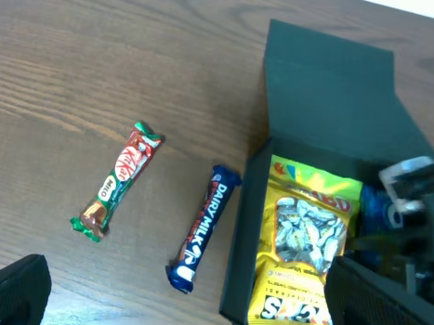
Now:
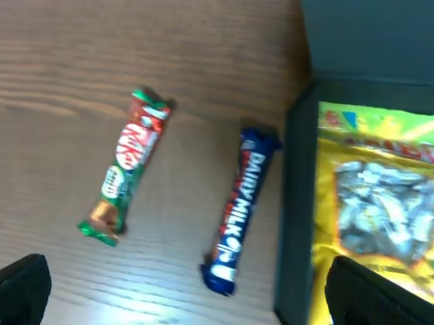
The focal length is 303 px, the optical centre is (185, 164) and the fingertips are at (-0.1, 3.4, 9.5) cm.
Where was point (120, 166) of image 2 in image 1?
[115, 176]
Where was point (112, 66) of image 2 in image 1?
[119, 101]
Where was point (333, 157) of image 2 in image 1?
[277, 192]
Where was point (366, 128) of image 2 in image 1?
[301, 180]
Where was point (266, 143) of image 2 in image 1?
[230, 179]
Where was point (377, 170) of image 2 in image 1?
[306, 206]
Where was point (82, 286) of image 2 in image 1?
[60, 276]
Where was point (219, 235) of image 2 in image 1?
[186, 242]
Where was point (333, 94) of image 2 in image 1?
[282, 150]
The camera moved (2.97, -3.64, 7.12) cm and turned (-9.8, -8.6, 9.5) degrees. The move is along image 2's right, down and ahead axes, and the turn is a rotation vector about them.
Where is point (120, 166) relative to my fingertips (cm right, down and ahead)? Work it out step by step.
Match in image 1: (115, 176)
Lens distortion: small
With the camera's turn undone = (115, 176) rotated by (9.8, 8.6, -9.5) degrees = (160, 132)
Disparity in x = 160 - 120 = 40 px
Pixels from centre = 160 - 185 = -25 px
Depth = (focal length * move right - pixels from centre * move ahead) / disparity = (303 * 2.97 - (-25) * 7.12) / 40 = (899.91 - (-178)) / 40 = 1077.91 / 40 = 26.9 cm
Right of the camera = (x - centre x) * depth / focal length = (120 - 185) * 26.9 / 303 = -5.8 cm
Down from the camera = (y - centre y) * depth / focal length = (166 - 164) * 26.9 / 303 = 0.2 cm
Offset = (right, down, depth) - fingertips = (-5.8, 0.2, 26.9) - (-0.1, 3.4, 9.5) = (-5.7, -3.2, 17.4) cm
Would the fingertips close on that exact spot? no
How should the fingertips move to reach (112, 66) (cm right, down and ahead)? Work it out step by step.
Match in image 1: (119, 101)
Lens distortion: small
With the camera's turn undone = (119, 101) rotated by (9.8, 8.6, -9.5) degrees = (149, 55)
Disparity in x = 149 - 112 = 37 px
Pixels from centre = 149 - 185 = -36 px
Depth = (focal length * move right - pixels from centre * move ahead) / disparity = (303 * 2.97 - (-36) * 7.12) / 37 = (899.91 - (-256.32)) / 37 = 1156.23 / 37 = 31.2 cm
Right of the camera = (x - centre x) * depth / focal length = (112 - 185) * 31.2 / 303 = -7.5 cm
Down from the camera = (y - centre y) * depth / focal length = (66 - 164) * 31.2 / 303 = -10.1 cm
Offset = (right, down, depth) - fingertips = (-7.5, -10.1, 31.2) - (-0.1, 3.4, 9.5) = (-7.4, -13.5, 21.7) cm
Would the fingertips close on that exact spot? no
